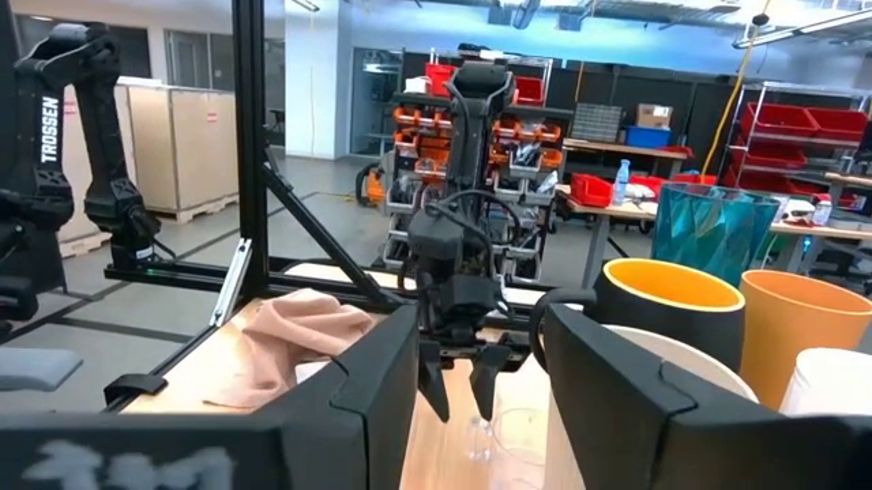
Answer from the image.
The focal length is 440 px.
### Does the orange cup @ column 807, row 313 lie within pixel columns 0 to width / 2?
No.

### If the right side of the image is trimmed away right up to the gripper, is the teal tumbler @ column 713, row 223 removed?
Yes.

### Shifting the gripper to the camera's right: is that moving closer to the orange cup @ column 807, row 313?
Yes.

